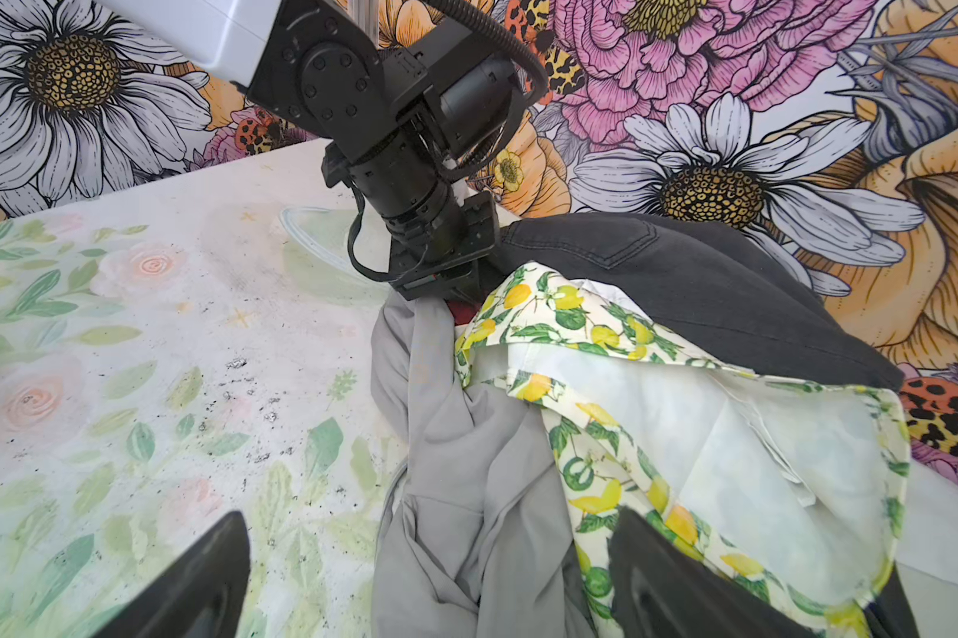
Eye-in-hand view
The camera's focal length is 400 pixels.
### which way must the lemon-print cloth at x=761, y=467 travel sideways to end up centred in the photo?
left

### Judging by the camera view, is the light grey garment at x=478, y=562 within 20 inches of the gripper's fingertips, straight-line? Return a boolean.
true

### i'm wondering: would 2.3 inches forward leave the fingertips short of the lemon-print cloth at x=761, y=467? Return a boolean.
true

